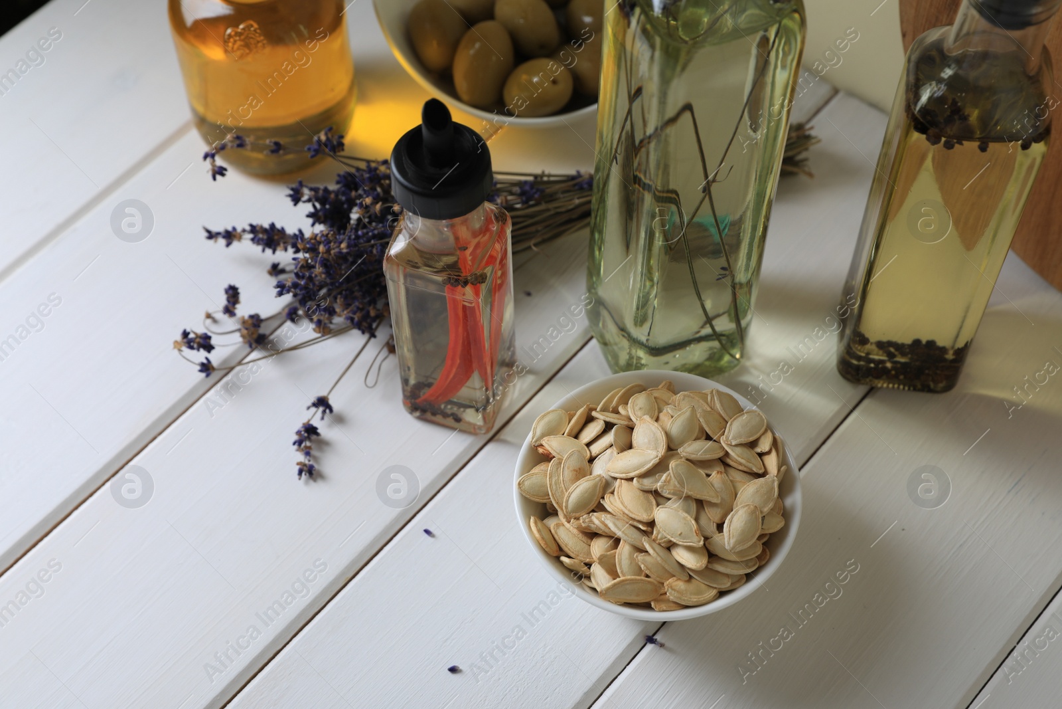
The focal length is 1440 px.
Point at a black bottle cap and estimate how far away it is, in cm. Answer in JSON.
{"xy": [441, 167], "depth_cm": 48.2}
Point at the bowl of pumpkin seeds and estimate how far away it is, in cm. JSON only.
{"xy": [658, 494], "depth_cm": 51.3}
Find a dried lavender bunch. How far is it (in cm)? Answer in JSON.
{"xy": [359, 253], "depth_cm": 57.6}
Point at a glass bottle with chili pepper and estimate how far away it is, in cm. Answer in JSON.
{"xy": [451, 274], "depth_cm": 52.2}
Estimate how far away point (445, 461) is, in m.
0.571
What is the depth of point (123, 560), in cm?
55.2
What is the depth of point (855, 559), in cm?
54.3
